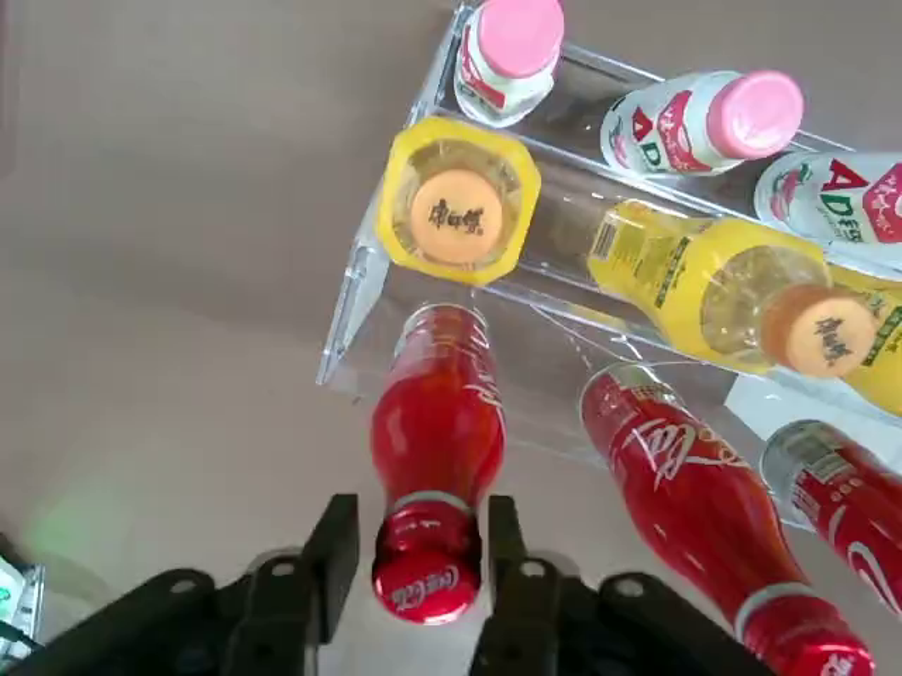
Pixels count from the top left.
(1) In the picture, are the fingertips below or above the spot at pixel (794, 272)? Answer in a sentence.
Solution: The fingertips appear below the spot at pixel (794, 272) in the picture.
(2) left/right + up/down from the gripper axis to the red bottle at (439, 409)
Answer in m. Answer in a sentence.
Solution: You'd move 0.003 metres to the right and 0.027 metres up.
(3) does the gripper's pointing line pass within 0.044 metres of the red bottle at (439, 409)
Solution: yes
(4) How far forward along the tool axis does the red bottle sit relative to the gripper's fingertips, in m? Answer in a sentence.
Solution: That'd be 0.026 metres.
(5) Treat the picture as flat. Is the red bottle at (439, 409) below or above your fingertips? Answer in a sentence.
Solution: In the picture, the red bottle at (439, 409) is above the fingertips.
